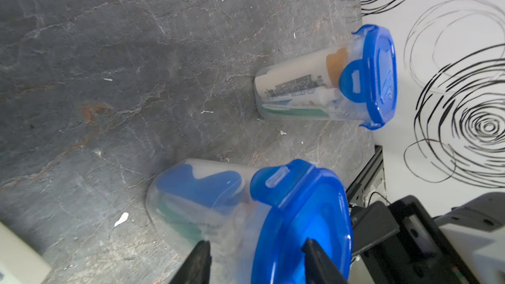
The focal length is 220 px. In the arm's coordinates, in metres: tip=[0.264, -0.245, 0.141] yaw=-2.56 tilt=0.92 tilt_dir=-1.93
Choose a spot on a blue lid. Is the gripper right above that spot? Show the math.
Blue lid: at (300, 217)
Where the gripper would land: (256, 247)
Gap right in the picture ≈ 0.013 m
Gap up in the picture ≈ 0.013 m
Picture right, in the arm's axes = (cos(yaw), sin(yaw)) = (cos(-2.56), sin(-2.56)) = (-0.836, -0.549)
Picture up, in the arm's axes = (-sin(yaw), cos(yaw)) = (0.549, -0.836)
Move = gap right * picture right + gap up * picture up = 0.013 * (-0.836, -0.549) + 0.013 * (0.549, -0.836) = (-0.004, -0.018) m
Target = tip + move = (0.264, -0.245) + (-0.004, -0.018) = (0.260, -0.263) m
Length of the move = sqrt((-0.004)^2 + (-0.018)^2) = 0.018 m
Lined up (within 0.02 m)? 0.018 < 0.02, so yes
